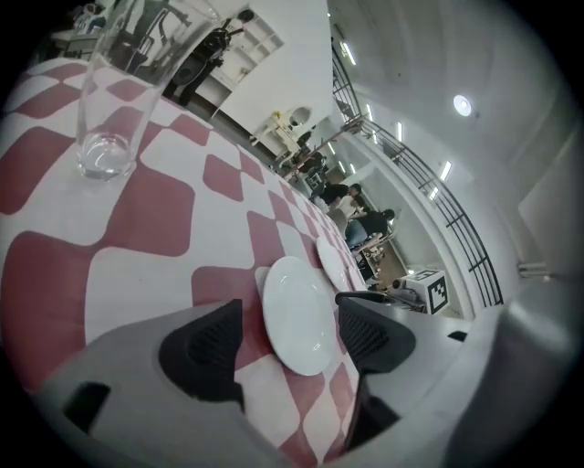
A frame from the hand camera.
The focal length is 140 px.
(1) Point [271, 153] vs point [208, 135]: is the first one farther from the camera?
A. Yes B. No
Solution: A. Yes
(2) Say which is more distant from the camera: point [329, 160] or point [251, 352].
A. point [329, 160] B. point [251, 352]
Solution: A. point [329, 160]
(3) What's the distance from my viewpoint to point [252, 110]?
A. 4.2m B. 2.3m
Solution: B. 2.3m
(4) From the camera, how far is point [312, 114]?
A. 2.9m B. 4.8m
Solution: A. 2.9m
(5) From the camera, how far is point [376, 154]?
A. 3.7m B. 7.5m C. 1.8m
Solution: A. 3.7m
